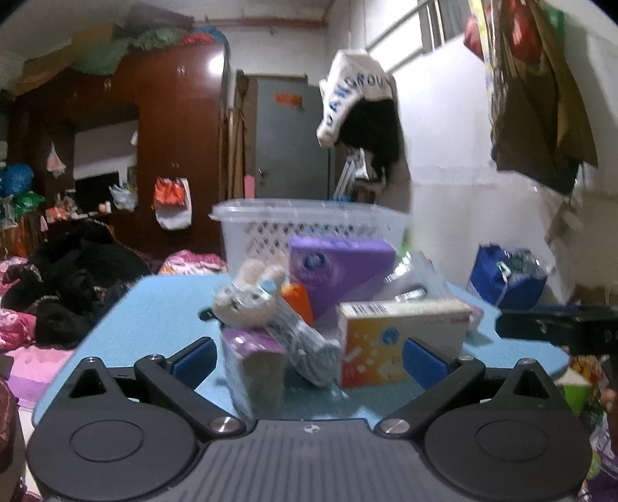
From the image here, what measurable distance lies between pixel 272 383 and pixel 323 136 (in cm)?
138.4

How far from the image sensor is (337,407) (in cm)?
21.0

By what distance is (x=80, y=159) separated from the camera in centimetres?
231.7

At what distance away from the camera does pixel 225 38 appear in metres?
2.127

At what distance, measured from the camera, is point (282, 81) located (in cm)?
244.5

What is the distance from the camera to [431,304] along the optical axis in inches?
9.36

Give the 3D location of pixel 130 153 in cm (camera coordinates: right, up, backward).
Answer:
(-191.0, 130.8, -244.9)

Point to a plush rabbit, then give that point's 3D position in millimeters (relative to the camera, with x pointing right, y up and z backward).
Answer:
(251, 297), at (-42, -16, -207)

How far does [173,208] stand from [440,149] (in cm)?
212.8

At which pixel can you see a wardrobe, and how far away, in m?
(162, 146), 2.136 m

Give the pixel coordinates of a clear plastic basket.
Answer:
(309, 224)

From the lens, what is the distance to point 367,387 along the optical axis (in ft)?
0.766

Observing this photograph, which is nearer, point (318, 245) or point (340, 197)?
point (318, 245)

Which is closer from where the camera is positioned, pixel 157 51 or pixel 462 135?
pixel 462 135

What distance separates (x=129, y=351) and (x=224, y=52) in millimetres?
2798

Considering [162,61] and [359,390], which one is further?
[162,61]

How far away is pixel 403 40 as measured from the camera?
3.789 ft

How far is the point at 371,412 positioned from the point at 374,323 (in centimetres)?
7.2

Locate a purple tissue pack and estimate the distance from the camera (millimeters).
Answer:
(340, 267), 306 millimeters

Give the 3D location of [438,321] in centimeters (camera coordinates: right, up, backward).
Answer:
(11.1, -3.9, -22.6)

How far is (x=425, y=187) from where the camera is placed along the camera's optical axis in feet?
4.112
